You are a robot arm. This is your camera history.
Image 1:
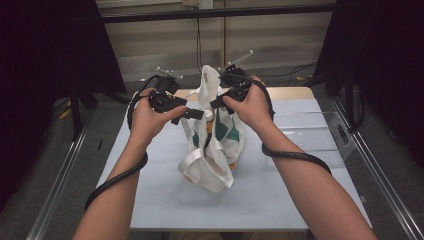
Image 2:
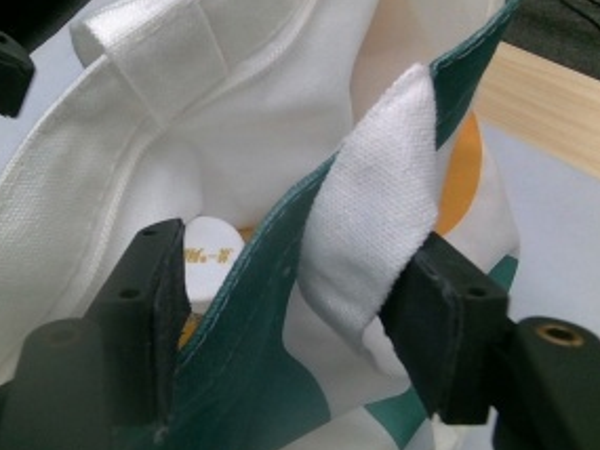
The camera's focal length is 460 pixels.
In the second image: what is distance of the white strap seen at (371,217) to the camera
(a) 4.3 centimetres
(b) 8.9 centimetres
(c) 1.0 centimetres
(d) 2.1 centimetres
b
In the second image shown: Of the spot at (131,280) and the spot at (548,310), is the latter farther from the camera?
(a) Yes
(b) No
a
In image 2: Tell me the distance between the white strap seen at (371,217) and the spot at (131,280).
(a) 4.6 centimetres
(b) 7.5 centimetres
a
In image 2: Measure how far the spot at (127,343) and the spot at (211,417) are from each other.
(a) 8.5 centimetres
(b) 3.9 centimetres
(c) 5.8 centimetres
c
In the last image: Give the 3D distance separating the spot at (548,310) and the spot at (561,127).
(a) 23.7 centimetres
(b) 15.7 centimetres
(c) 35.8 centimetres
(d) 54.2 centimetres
b
